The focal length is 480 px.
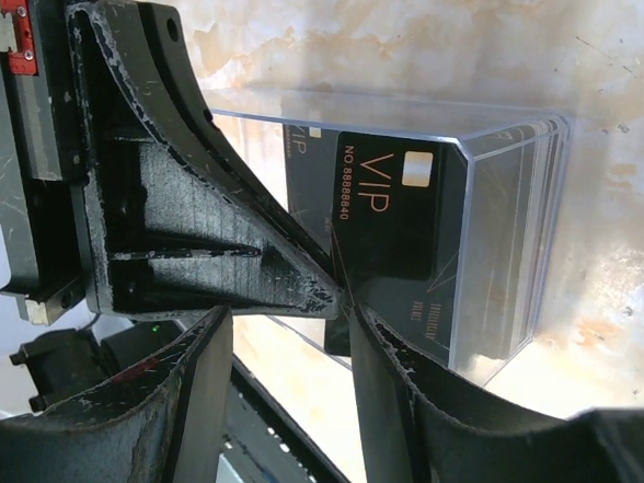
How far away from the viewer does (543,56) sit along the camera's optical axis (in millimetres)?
158

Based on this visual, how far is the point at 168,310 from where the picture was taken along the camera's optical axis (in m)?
0.163

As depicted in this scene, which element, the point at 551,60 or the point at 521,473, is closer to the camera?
the point at 521,473

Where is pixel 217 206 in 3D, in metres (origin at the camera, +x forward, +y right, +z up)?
(0.153, -0.034, 0.011)

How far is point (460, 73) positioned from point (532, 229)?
0.210 ft

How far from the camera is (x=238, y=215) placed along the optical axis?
153 mm

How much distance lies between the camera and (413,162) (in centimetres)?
13.8

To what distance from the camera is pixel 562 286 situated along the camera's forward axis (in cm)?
17.6

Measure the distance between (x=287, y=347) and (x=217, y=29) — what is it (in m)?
0.215

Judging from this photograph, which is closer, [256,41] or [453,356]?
[453,356]

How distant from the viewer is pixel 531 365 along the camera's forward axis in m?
0.195

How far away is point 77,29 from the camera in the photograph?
4.83 inches

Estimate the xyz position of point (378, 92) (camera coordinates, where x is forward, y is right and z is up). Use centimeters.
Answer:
(21.2, 2.5, 6.6)

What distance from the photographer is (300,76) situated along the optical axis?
0.802 feet

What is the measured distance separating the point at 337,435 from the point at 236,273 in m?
0.205

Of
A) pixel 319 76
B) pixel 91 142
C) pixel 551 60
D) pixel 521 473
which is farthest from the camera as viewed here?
pixel 319 76

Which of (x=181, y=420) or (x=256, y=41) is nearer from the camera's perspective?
(x=181, y=420)

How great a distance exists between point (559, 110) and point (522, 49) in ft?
0.078

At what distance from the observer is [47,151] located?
126 mm

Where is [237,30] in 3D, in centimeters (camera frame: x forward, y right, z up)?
(27.2, -4.9, 12.2)

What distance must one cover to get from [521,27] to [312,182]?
12.4 cm

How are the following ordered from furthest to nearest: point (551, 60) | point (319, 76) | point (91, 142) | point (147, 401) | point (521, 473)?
point (319, 76), point (551, 60), point (91, 142), point (147, 401), point (521, 473)

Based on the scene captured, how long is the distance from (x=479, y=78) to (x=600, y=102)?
4.2 cm
